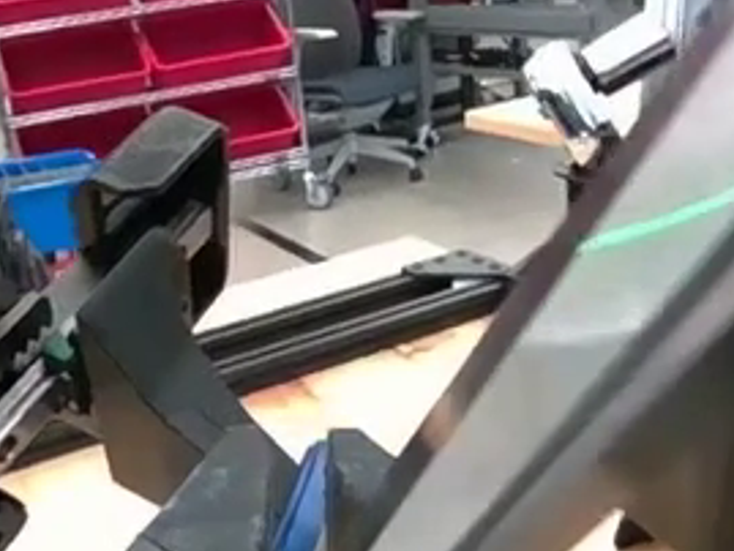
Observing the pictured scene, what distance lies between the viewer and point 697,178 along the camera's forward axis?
39 millimetres

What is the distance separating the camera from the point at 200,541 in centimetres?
7.1

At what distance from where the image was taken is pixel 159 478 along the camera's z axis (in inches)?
7.13

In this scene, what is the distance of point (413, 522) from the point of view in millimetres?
55

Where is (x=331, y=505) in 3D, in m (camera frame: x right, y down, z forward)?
(-0.004, 0.023, 0.087)

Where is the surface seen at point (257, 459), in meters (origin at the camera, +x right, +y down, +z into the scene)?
(-0.012, 0.019, 0.092)

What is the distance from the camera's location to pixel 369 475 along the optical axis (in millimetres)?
89

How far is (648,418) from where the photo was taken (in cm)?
4.1

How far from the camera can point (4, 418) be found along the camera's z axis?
0.16 m

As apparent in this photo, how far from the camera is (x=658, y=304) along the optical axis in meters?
0.04

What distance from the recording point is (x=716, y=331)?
0.123 feet

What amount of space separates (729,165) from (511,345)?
1.5cm

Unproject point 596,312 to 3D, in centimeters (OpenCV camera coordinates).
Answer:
(1.0, 0.2, 4.2)
